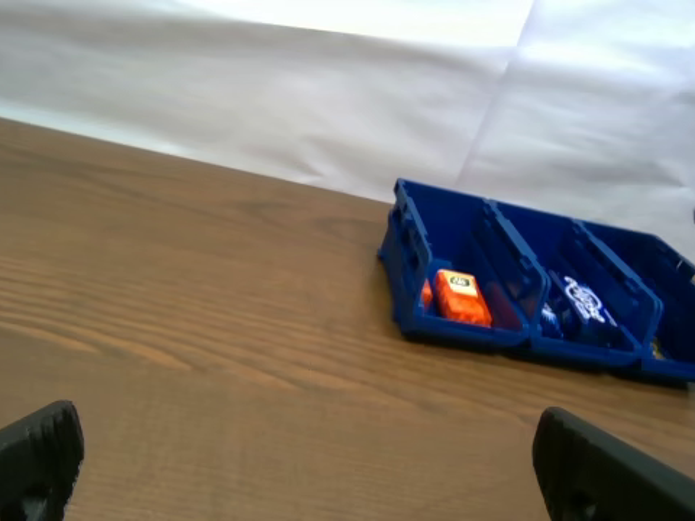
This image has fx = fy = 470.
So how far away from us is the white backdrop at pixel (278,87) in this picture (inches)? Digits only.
21.5
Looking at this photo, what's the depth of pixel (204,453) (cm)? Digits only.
26.1
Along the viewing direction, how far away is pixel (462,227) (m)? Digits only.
0.510
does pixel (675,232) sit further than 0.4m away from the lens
yes
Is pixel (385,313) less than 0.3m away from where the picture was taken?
no
